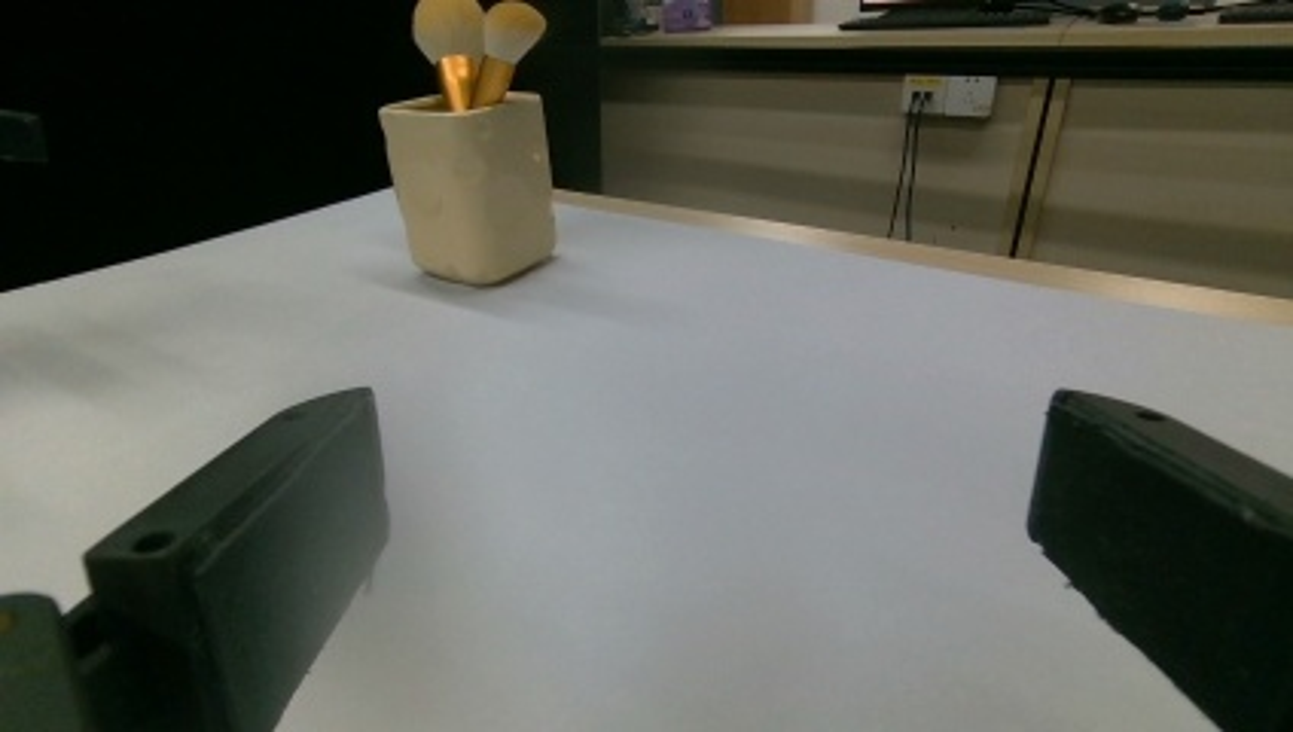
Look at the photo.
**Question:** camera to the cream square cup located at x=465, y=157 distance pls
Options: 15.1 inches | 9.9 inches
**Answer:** 15.1 inches

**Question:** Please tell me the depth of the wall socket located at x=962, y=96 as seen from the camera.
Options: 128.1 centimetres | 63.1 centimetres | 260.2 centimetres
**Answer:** 128.1 centimetres

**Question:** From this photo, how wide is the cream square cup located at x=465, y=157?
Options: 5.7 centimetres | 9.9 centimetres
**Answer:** 9.9 centimetres

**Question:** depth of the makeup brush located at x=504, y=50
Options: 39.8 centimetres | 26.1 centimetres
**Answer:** 39.8 centimetres

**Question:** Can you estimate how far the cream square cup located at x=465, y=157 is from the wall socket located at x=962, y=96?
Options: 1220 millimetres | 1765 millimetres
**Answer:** 1220 millimetres

